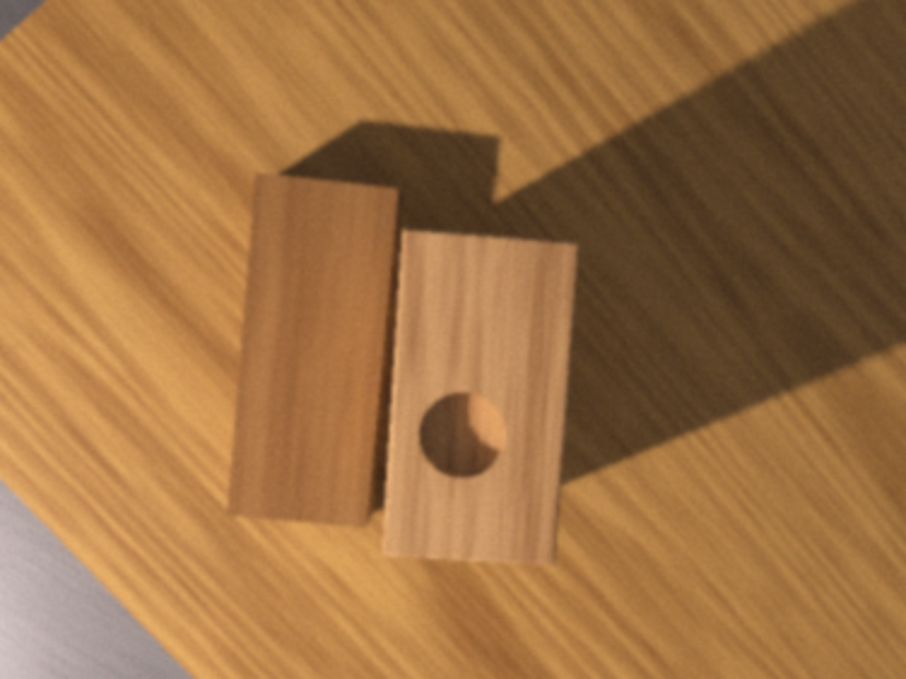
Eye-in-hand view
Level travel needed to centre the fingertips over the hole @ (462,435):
1.5 inches
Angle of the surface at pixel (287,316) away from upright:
90°
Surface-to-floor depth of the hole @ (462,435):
0.2 inches
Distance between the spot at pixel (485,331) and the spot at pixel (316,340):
2.7 inches
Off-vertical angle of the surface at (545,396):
90°
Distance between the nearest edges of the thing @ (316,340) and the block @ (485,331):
0.2 inches
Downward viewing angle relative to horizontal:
87°
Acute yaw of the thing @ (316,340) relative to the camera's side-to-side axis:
84°
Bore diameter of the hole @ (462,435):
0.6 inches
